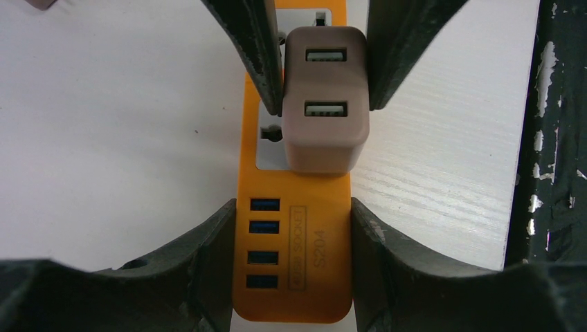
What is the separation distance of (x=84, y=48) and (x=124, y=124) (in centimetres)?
6.4

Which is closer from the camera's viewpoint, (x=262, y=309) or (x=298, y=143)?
(x=298, y=143)

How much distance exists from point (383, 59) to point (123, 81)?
17.0 centimetres

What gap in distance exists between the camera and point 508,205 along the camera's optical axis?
0.15 meters

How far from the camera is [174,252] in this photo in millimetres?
83

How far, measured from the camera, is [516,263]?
0.14m

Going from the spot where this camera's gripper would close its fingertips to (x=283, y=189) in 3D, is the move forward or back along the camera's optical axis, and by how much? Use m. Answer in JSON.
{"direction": "back", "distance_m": 0.023}

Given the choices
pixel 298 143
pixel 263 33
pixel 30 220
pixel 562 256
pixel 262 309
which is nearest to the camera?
pixel 263 33

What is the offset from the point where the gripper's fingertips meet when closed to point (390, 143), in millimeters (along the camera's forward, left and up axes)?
(13, -52, 31)

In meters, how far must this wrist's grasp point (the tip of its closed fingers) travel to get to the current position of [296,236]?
0.03

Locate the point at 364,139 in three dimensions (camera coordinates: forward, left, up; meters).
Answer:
(0.086, -0.019, 0.008)

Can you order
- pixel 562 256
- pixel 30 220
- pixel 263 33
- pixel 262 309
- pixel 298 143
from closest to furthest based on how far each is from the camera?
pixel 263 33, pixel 298 143, pixel 262 309, pixel 562 256, pixel 30 220

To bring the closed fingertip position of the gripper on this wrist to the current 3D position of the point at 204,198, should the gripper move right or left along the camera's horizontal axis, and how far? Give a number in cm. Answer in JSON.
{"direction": "left", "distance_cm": 4.9}

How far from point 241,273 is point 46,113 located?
164 mm

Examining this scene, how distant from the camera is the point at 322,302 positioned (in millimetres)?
116

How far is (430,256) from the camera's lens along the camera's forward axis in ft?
0.26

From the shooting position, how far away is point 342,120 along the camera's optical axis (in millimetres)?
85

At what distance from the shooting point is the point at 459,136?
0.16 meters

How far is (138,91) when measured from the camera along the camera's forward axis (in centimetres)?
18.0

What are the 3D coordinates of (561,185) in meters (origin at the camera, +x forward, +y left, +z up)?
(0.150, -0.133, -0.009)

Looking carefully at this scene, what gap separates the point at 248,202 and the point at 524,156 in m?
0.14

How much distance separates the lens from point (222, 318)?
10.5 centimetres

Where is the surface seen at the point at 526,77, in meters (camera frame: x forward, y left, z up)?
(0.166, -0.128, 0.050)

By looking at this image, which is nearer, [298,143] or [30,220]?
[298,143]

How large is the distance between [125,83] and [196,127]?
0.186 ft

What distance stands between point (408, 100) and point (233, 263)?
0.411 feet
